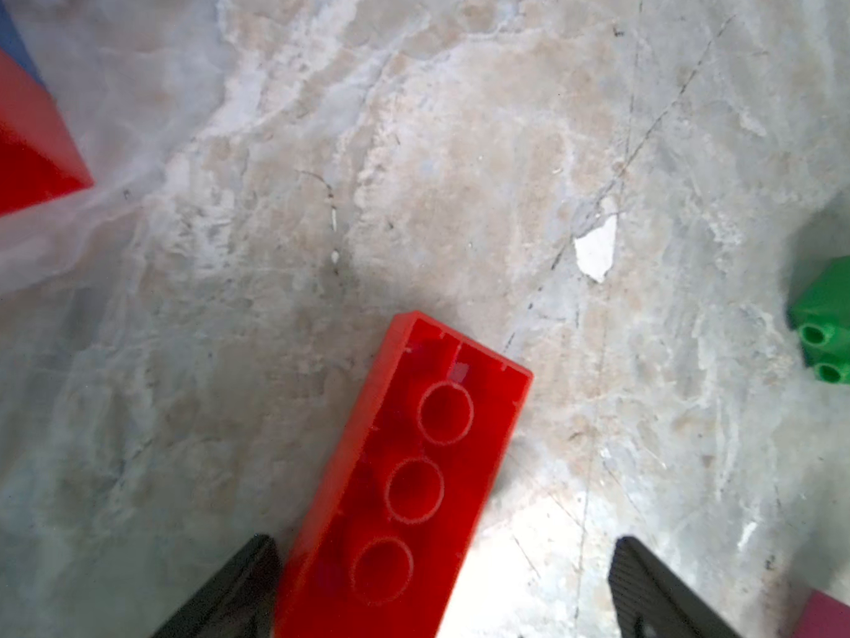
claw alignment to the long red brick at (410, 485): 0.007 meters to the left / 0.017 meters up.
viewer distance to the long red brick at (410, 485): 0.089 meters.
